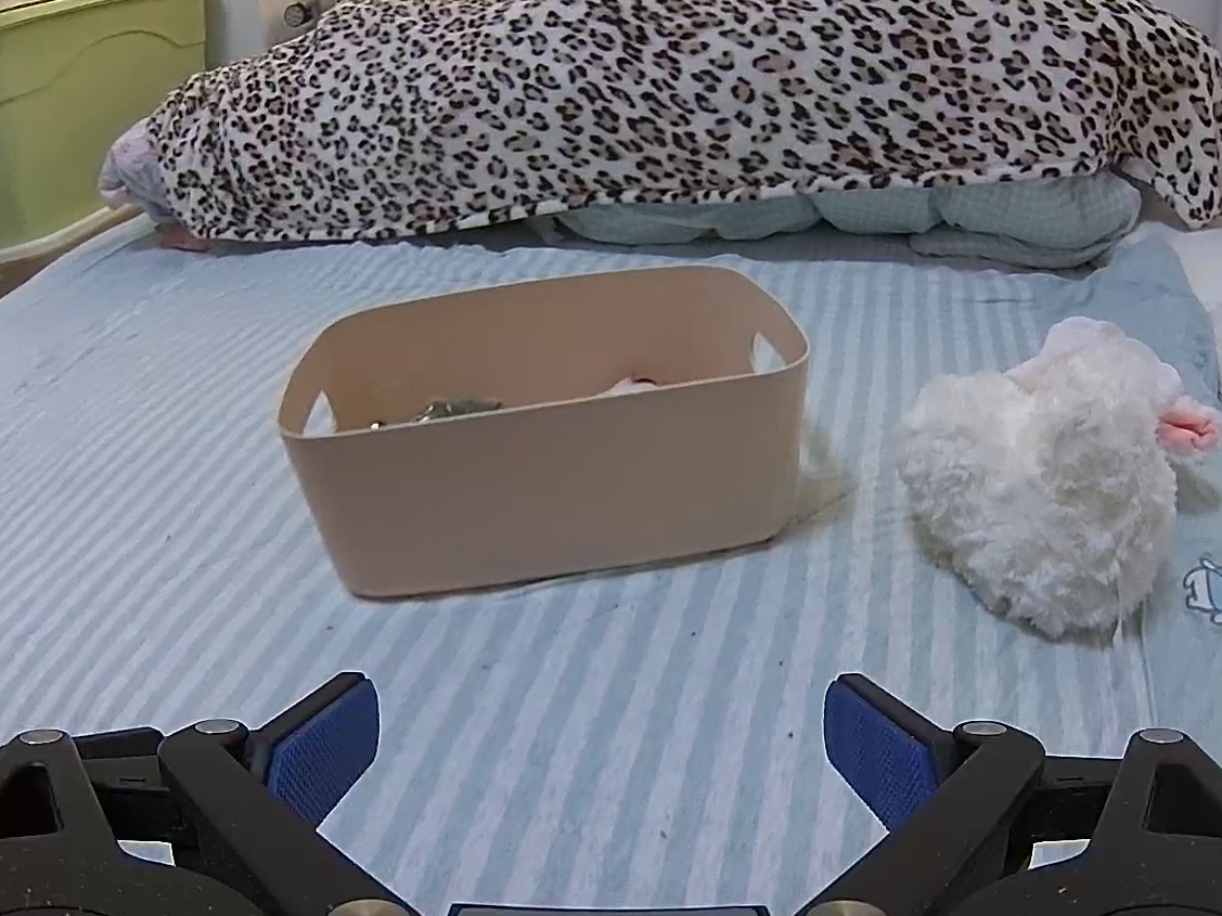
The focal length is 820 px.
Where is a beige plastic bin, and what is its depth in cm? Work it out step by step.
Pixel: (553, 487)
Opposite edges: (292, 466), (804, 393)
Size in pixels = sqrt((804 - 292)^2 + (466 - 393)^2) = 517 px
Actual size ≈ 27.3 cm
Distance = focal length * actual size / size in pixels = 820 * 27.3 / 517 = 43.3 cm
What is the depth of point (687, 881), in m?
0.309
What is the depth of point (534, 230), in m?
1.015
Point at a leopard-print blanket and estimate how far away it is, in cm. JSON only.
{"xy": [705, 64], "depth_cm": 77.1}
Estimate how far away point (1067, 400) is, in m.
0.350
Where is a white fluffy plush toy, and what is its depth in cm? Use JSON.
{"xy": [1046, 487], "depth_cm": 36.8}
